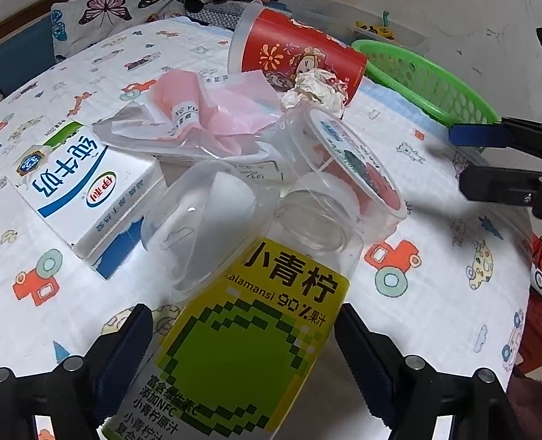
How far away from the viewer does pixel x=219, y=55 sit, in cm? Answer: ~30.5 centimetres
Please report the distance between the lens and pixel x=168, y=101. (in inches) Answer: ~5.3 inches
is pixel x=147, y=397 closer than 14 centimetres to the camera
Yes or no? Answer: Yes
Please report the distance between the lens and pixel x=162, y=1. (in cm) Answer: ~85.3 centimetres
